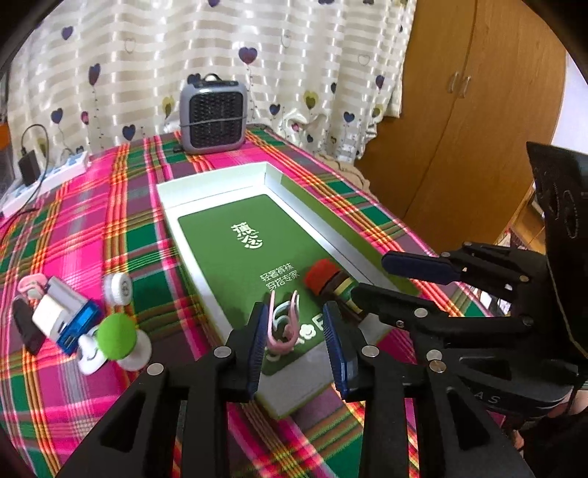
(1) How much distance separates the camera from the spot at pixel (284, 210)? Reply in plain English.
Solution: Seen from the camera, the spot at pixel (284, 210) lies at a depth of 268 mm.
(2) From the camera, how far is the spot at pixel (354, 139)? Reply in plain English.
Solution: From the viewpoint of this photo, the spot at pixel (354, 139) is 873 mm away.
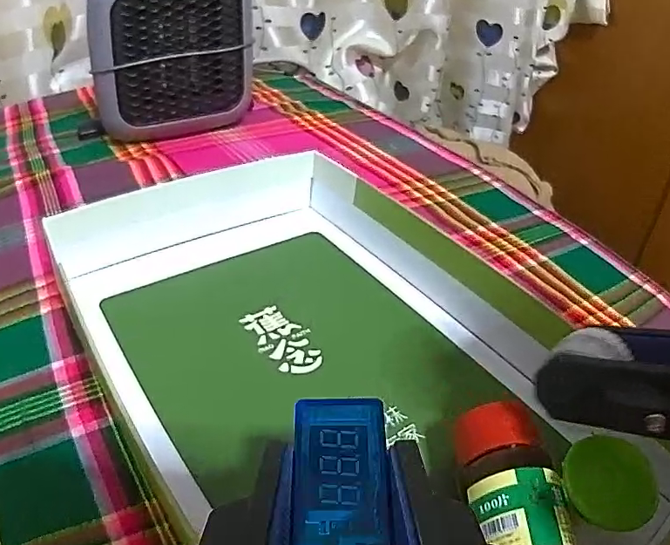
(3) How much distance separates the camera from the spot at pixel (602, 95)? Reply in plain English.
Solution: Seen from the camera, the spot at pixel (602, 95) lies at a depth of 868 mm.
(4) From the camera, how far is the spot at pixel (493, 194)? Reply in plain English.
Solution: From the viewpoint of this photo, the spot at pixel (493, 194) is 342 mm away.
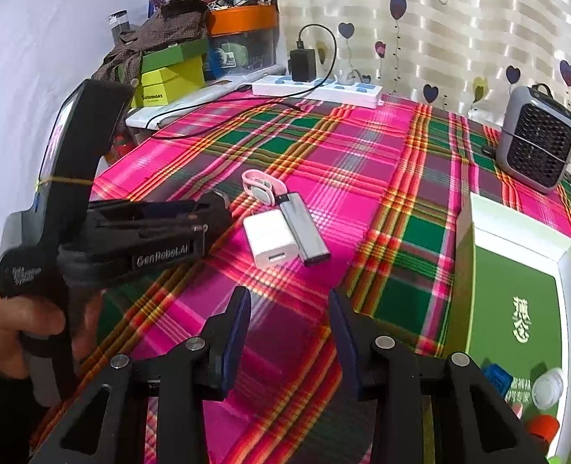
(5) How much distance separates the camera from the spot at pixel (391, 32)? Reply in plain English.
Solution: Seen from the camera, the spot at pixel (391, 32) lies at a depth of 446 mm.
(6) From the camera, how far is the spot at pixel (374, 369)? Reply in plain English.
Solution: From the viewpoint of this photo, the spot at pixel (374, 369) is 69 mm away.
